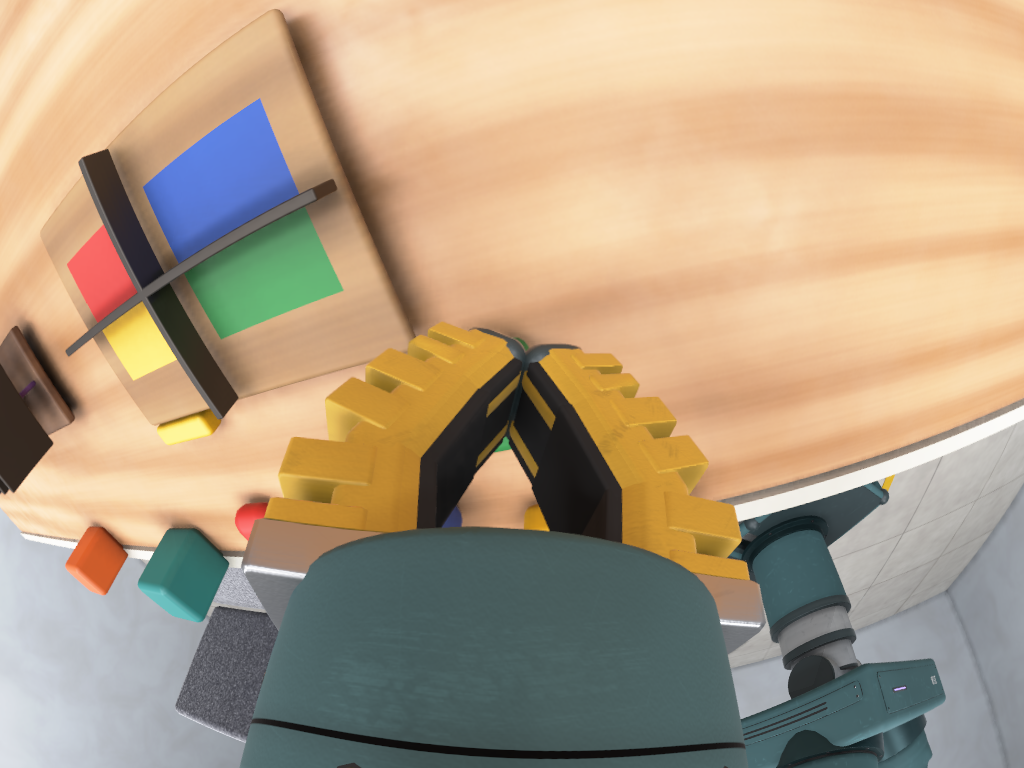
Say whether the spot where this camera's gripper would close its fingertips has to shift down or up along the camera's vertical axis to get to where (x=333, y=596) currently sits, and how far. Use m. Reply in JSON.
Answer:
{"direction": "down", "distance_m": 0.018}

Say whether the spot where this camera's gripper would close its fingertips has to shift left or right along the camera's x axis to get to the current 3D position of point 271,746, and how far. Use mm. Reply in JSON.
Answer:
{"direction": "left", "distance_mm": 25}

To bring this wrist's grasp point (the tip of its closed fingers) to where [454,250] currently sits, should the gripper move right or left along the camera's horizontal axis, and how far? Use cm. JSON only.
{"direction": "left", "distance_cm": 2.5}

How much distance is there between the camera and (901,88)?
11.2 centimetres

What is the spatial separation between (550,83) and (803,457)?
254 millimetres

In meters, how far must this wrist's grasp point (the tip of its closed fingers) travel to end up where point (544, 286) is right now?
0.085

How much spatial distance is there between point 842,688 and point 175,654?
154.65 inches

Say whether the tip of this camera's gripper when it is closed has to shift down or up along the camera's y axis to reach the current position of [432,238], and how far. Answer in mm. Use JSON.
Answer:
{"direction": "up", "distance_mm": 66}

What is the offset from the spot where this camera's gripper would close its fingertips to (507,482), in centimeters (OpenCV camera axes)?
(-0.3, 5.3, 14.3)

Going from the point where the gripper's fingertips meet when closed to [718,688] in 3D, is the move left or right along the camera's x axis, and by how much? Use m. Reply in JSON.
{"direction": "right", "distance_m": 0.022}

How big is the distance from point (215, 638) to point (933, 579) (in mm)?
4187

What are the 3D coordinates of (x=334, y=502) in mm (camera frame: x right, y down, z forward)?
(-27, 18, 63)

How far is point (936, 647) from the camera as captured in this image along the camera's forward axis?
1854 mm

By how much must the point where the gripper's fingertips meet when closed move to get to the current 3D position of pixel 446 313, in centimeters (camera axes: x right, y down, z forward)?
(-3.0, -3.7, 8.0)

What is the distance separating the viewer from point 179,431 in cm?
23.7

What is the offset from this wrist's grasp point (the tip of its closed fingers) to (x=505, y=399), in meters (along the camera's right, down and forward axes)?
(-0.002, -0.002, -0.009)

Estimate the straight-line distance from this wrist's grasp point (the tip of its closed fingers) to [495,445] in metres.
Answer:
0.012

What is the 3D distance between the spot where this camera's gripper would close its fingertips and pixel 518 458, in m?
0.015

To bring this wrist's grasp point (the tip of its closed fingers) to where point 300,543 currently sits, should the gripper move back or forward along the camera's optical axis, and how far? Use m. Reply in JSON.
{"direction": "back", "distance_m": 0.065}

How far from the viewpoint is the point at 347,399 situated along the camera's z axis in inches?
3.18
